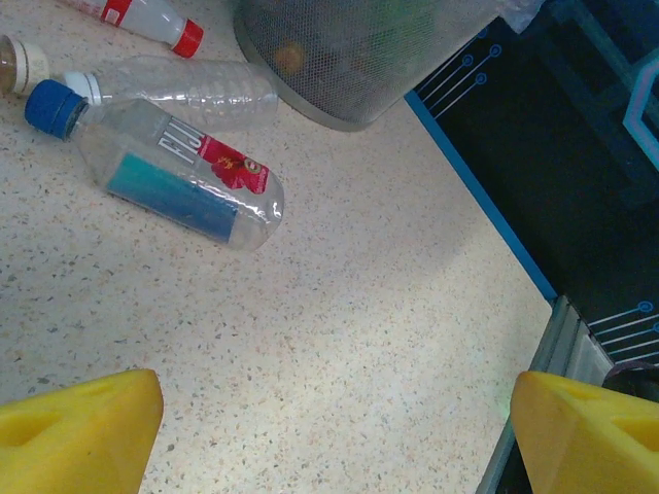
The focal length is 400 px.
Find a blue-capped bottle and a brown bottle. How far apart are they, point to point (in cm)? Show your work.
Blue-capped bottle: at (149, 159), depth ≈ 24.0 cm
Brown bottle: at (24, 62), depth ≈ 24.1 cm
Offset in the image plane ≈ 9.7 cm
Depth offset = 24.1 - 24.0 = 0.1 cm
Straight-line distance = √(offset in the image plane² + depth offset²) = √(9.7² + 0.1²) = 9.7 cm
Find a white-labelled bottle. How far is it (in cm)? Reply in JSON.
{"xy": [151, 20], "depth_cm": 33.4}
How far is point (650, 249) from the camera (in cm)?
56.2
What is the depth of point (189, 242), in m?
0.287
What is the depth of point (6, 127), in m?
0.247
